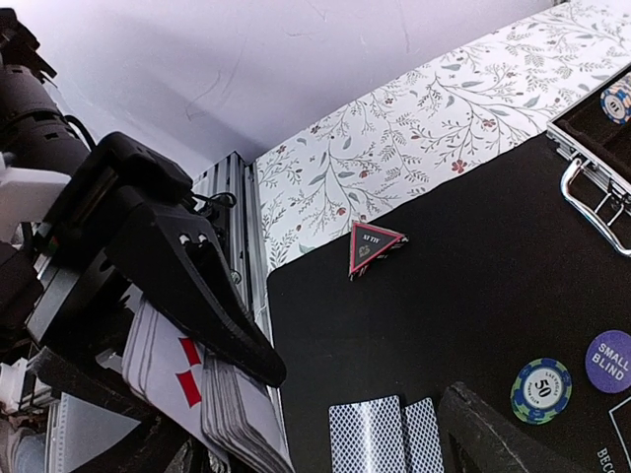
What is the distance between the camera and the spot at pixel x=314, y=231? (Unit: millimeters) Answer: Roughly 388 millimeters.
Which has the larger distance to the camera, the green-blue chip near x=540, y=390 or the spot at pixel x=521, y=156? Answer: The farther one is the spot at pixel x=521, y=156.
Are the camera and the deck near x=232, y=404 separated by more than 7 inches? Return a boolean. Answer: false
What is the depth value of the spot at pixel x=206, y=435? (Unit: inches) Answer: It's roughly 2.9 inches from the lens.
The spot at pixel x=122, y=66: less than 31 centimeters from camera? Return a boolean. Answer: false
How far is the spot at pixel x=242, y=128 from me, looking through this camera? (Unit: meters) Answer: Around 0.577 meters.
